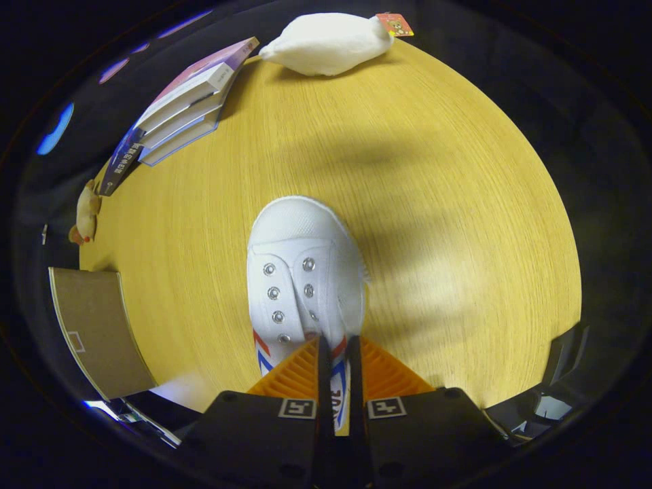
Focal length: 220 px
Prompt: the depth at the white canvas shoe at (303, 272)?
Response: 5.7 inches

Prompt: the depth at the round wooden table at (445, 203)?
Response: 6.3 inches

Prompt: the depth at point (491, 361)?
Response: 5.0 inches

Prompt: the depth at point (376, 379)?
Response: 3.4 inches

